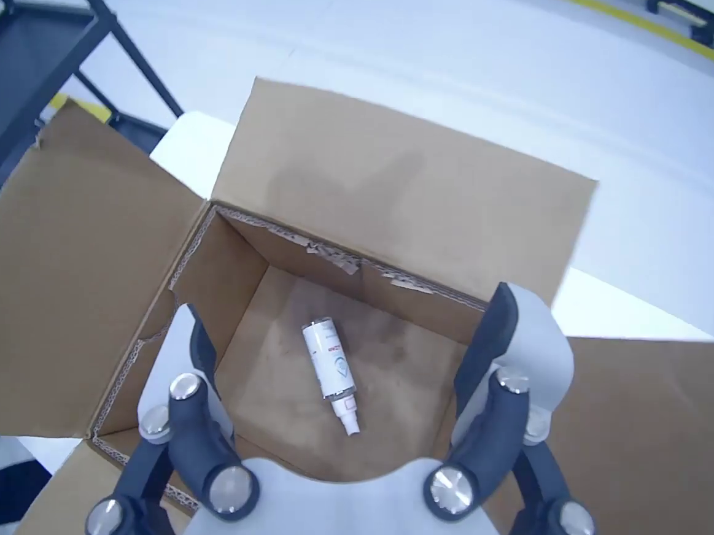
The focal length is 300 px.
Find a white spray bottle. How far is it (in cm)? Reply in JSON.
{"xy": [331, 367], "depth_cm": 33.7}
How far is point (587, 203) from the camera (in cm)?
21.8
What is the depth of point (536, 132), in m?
1.192
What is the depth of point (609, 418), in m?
0.156
